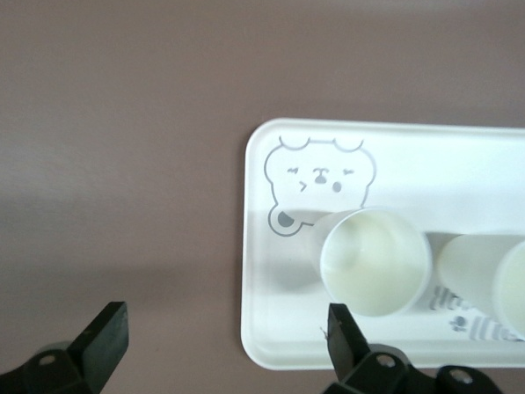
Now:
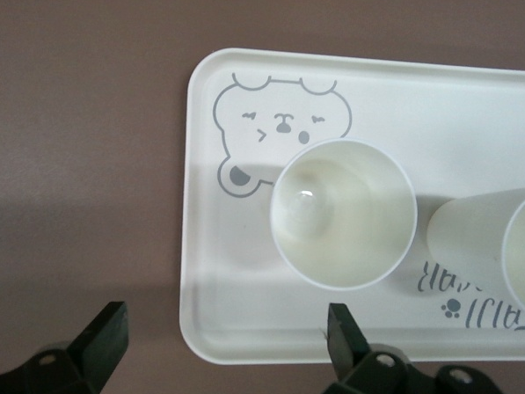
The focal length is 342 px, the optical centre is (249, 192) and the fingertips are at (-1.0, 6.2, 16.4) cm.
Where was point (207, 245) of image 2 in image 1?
[260, 274]
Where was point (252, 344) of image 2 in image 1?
[297, 353]
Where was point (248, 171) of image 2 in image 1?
[292, 216]
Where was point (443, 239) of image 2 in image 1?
[451, 268]
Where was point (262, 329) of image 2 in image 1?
[304, 341]
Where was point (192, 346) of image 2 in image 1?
[250, 355]
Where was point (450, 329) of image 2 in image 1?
[457, 340]
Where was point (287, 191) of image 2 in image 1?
[325, 233]
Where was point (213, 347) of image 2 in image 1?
[265, 356]
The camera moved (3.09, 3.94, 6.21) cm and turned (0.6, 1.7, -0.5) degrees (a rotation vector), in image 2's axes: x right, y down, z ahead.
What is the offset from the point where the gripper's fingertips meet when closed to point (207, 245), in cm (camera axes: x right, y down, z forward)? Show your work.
Match in image 1: (260, 274)
Lens distortion: small
Without the rotation = (260, 274) rotated by (-0.6, -1.7, 0.5) degrees = (249, 278)
Parallax in x = 249 - 207 = 42 px
Pixels from centre = 249 - 249 = 0 px
Depth = (focal length · move right - pixels from centre · move ahead) / parallax = (342 · 3.09 - 0 · 6.21) / 42 = (1056.78 - 0) / 42 = 1056.78 / 42 = 25.2 cm
Right of the camera = (x - centre x) · depth / focal length = (207 - 249) · 25.2 / 342 = -3.1 cm
Down from the camera = (y - centre y) · depth / focal length = (245 - 192) · 25.2 / 342 = 3.9 cm
From the fingertips = (right, down, depth) - fingertips = (-3.1, 3.9, 25.2) - (-1.0, 6.2, 16.4) = (-2.1, -2.3, 8.8) cm
Is that point where the fingertips would close? no
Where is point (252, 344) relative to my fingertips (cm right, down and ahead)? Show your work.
Match in image 1: (297, 353)
Lens distortion: small
Without the rotation = (297, 353) rotated by (-0.6, -1.7, 0.5) degrees = (285, 357)
Parallax in x = 285 - 252 = 33 px
Pixels from centre = 285 - 249 = 36 px
Depth = (focal length · move right - pixels from centre · move ahead) / parallax = (342 · 3.09 - 36 · 6.21) / 33 = (1056.78 - 223.56) / 33 = 833.22 / 33 = 25.2 cm
Right of the camera = (x - centre x) · depth / focal length = (252 - 249) · 25.2 / 342 = 0.2 cm
Down from the camera = (y - centre y) · depth / focal length = (344 - 192) · 25.2 / 342 = 11.2 cm
From the fingertips = (right, down, depth) - fingertips = (0.2, 11.2, 25.2) - (-1.0, 6.2, 16.4) = (1.2, 5.0, 8.8) cm
Is that point where the fingertips would close? no
